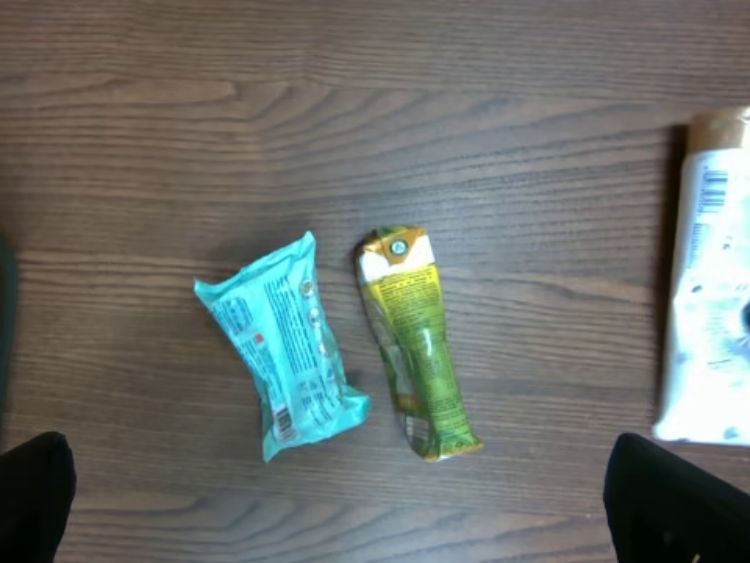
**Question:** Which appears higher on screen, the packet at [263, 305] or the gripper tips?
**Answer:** The packet at [263, 305].

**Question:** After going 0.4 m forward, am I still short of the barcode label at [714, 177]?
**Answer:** No.

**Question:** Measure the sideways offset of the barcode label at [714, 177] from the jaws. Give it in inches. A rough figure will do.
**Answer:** Right 9 in.

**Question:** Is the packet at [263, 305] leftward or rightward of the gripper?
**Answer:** Left.

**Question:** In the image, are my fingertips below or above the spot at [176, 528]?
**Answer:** Above.

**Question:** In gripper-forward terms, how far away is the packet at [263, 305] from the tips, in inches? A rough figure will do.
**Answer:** Approx. 8 in.

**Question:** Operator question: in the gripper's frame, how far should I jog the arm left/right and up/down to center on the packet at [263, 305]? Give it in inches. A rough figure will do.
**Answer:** Left 2 in and down 3 in.

